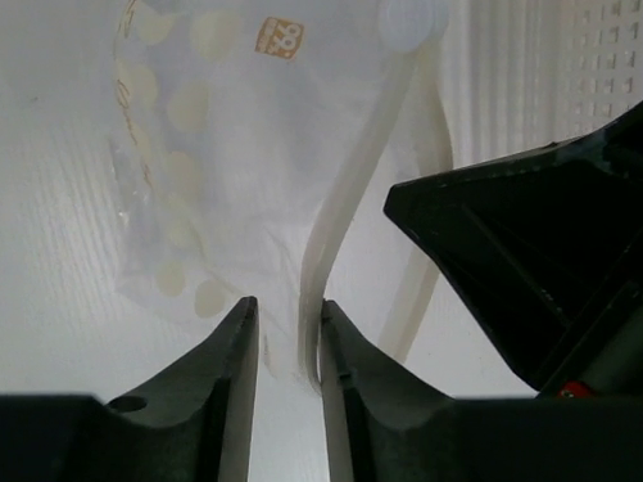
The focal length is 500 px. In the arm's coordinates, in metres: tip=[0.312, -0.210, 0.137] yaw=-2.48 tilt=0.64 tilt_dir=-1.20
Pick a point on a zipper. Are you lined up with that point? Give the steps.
Zipper: pixel (362, 167)
Spot straight below the gripper: (246, 227)
Error right in the picture ~ 0.063 m
Error up in the picture ~ 0.031 m
Picture right, in the arm's axes = (cos(yaw), sin(yaw)) = (cos(-2.48), sin(-2.48)) = (-0.789, -0.614)
Picture up, in the arm's axes = (-sin(yaw), cos(yaw)) = (0.614, -0.789)
Move = error right * picture right + error up * picture up = 0.063 * (-0.789, -0.614) + 0.031 * (0.614, -0.789) = (-0.031, -0.063) m
Goal = tip + move = (0.312, -0.210) + (-0.031, -0.063) = (0.281, -0.273) m
Distance to move = sqrt((-0.031)**2 + (-0.063)**2) = 0.070 m
Lined up (within 0.02 m)? 0.070 >= 0.02, so no
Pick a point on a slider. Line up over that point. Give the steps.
Slider: pixel (411, 17)
Spot straight below the gripper: (246, 227)
Error right in the picture ~ 0.086 m
Error up in the picture ~ 0.108 m
Picture right, in the arm's axes = (cos(yaw), sin(yaw)) = (cos(-2.48), sin(-2.48)) = (-0.789, -0.614)
Picture up, in the arm's axes = (-sin(yaw), cos(yaw)) = (0.614, -0.789)
Move = error right * picture right + error up * picture up = 0.086 * (-0.789, -0.614) + 0.108 * (0.614, -0.789) = (-0.002, -0.138) m
Goal = tip + move = (0.312, -0.210) + (-0.002, -0.138) = (0.310, -0.348) m
Distance to move = sqrt((-0.002)**2 + (-0.138)**2) = 0.138 m
Lined up to begin with (within 0.02 m)? 0.138 >= 0.02, so no
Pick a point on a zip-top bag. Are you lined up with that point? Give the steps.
Zip-top bag: pixel (193, 154)
Spot straight below the gripper: (246, 227)
Error right in the picture ~ -0.026 m
Error up in the picture ~ 0.038 m
Picture right, in the arm's axes = (cos(yaw), sin(yaw)) = (cos(-2.48), sin(-2.48)) = (-0.789, -0.614)
Picture up, in the arm's axes = (-sin(yaw), cos(yaw)) = (0.614, -0.789)
Move = error right * picture right + error up * picture up = -0.026 * (-0.789, -0.614) + 0.038 * (0.614, -0.789) = (0.044, -0.014) m
Goal = tip + move = (0.312, -0.210) + (0.044, -0.014) = (0.356, -0.224) m
Distance to move = sqrt(0.044**2 + (-0.014)**2) = 0.046 m
Lined up (within 0.02 m)? 0.046 >= 0.02, so no
